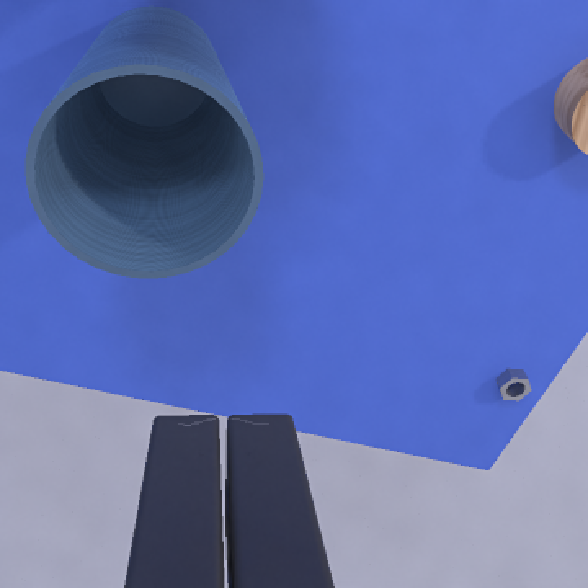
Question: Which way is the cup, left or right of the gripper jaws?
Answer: Left

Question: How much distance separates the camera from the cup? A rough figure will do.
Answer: 34cm

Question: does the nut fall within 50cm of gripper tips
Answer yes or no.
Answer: Yes

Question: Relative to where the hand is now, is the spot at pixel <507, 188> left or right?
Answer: Right

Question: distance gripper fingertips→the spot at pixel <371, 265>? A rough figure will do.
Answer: 33cm

